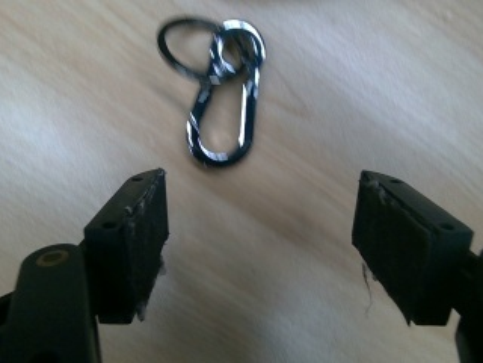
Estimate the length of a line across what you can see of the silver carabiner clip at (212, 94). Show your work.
True span ≈ 4.9 cm
Edges: (212, 23), (212, 165)
Span in the image = 165 - 23 = 142 px
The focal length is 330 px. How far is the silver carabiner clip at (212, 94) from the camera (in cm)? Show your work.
Depth = focal length × true span / span in the image = 330 × 4.9 / 142 = 11.4 cm
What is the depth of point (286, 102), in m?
0.118
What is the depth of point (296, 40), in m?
0.116
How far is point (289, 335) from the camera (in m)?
0.127
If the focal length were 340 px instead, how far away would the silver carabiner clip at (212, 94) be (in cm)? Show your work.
Depth = focal length × true span / span in the image = 340 × 4.9 / 142 = 11.7 cm
